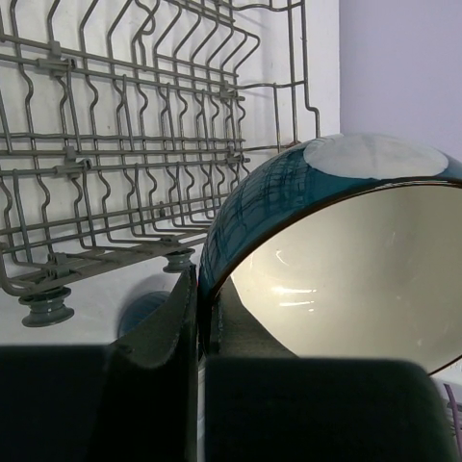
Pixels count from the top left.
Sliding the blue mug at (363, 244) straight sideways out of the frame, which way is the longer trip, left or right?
left
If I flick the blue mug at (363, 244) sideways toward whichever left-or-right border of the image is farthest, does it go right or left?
left
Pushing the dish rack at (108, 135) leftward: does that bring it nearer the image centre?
no
